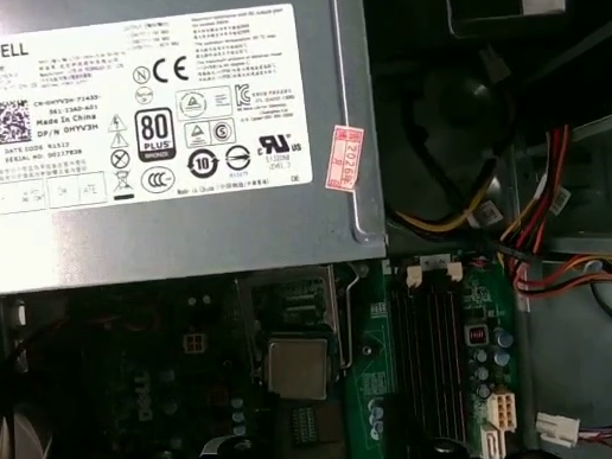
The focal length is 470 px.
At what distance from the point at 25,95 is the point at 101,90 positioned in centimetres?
1.8

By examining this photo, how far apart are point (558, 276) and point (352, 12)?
19.1 centimetres

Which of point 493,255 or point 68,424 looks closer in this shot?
point 68,424

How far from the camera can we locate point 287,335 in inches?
9.27

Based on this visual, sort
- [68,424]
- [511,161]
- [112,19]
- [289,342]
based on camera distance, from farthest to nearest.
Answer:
[511,161] > [289,342] > [68,424] > [112,19]

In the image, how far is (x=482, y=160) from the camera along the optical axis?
263 millimetres

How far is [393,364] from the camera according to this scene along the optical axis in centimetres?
24.9

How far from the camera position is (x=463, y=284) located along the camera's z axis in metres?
0.250

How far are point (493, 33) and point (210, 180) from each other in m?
0.077

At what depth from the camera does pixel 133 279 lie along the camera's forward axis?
4.25 inches

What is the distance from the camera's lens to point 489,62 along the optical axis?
24.9cm

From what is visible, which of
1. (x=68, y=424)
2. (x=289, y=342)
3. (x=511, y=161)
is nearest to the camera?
(x=68, y=424)

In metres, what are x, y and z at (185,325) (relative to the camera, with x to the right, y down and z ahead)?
(-0.063, 0.050, 0.244)

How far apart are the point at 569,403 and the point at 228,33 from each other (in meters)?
0.274

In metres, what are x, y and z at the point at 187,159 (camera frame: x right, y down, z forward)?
(-0.027, -0.016, 0.108)

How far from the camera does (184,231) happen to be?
0.355ft

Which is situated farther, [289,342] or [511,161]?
[511,161]

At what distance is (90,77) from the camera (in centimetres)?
10.8

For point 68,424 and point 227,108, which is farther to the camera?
point 68,424

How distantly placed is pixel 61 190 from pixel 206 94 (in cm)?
4.1

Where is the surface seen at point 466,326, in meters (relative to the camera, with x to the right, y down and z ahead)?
(0.084, 0.051, 0.246)

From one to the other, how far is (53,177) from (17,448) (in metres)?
0.129

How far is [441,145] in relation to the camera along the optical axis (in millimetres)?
262
